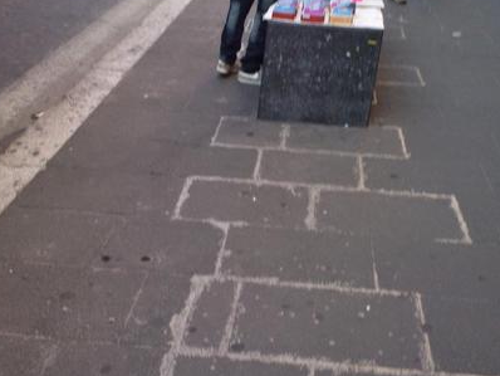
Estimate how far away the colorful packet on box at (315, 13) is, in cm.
441.4
